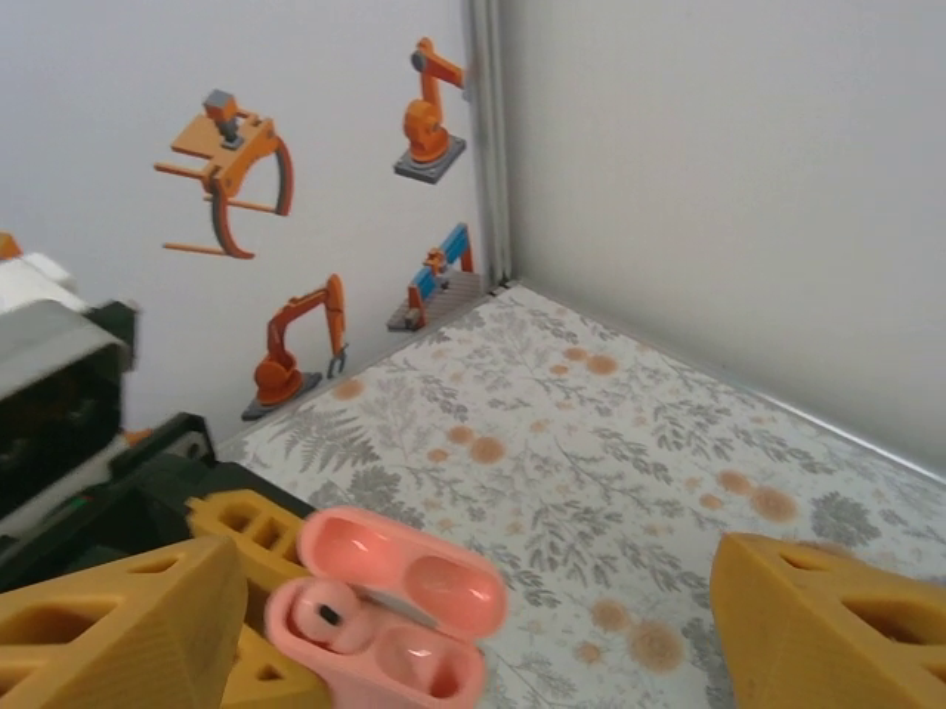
Input: How long is the lid at [399, 564]?
Output: Maybe 2.3 in.
Input: Measure longest side of the earbud at [330, 613].
Output: Looks like 0.9 in.
Input: Is the lid at [399, 564]'s width bigger than 0.46 in? (yes/no)
Output: yes
Input: Find the distance between the earbud at [330, 613] and the camera.
Output: Its depth is about 5.9 in.
